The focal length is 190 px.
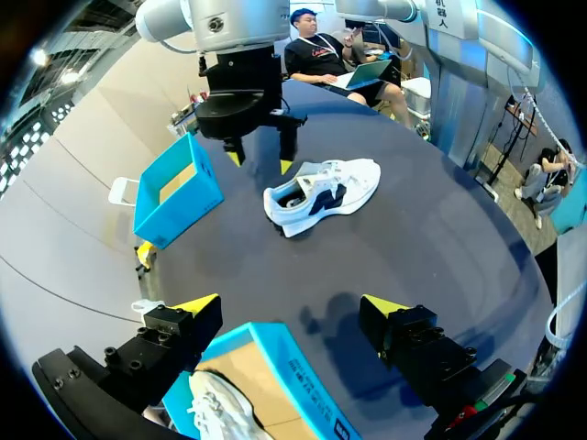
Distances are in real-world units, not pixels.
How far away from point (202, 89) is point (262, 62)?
2.426m

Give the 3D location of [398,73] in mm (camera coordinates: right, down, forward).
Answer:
(1395, -1968, 1661)

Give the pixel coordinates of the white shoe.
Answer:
(320,192)

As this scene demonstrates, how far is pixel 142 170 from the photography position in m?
2.083

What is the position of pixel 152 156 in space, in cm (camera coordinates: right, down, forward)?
(-204.4, -100.2, 218.9)

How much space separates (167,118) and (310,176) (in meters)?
2.545

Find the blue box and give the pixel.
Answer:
[174, 192]

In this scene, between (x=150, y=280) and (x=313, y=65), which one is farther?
(x=150, y=280)

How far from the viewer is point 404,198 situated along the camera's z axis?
413mm

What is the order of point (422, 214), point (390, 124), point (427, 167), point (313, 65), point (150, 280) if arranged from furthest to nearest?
point (150, 280)
point (313, 65)
point (390, 124)
point (427, 167)
point (422, 214)

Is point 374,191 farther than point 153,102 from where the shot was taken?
No

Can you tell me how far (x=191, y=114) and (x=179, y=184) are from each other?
1.138 meters

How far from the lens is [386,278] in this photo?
0.349m

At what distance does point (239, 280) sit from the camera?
444 mm

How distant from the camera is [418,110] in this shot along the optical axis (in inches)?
48.93

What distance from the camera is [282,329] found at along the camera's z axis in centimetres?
33.3

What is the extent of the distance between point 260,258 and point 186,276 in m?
0.246

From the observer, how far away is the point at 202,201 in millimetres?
545

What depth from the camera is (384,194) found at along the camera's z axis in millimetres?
435
